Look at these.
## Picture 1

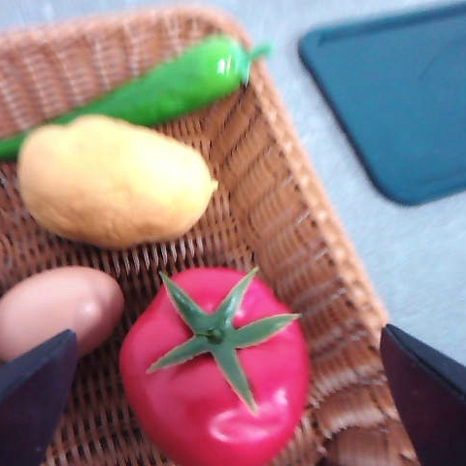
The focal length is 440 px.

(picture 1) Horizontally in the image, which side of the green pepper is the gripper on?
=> right
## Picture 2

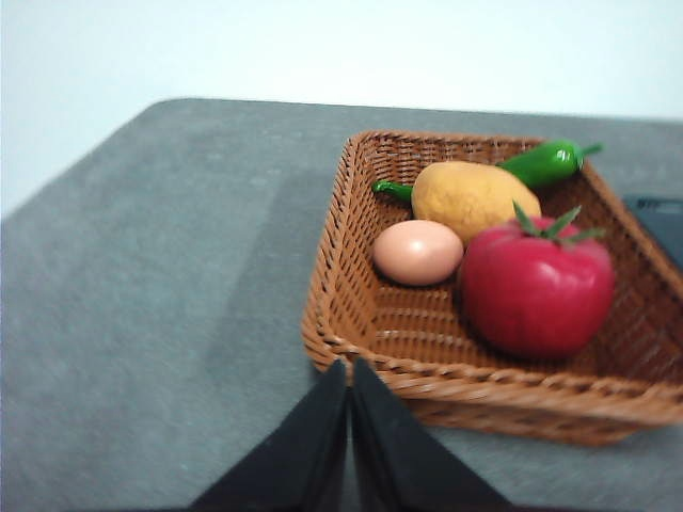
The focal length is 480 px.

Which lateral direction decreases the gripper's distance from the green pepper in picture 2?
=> right
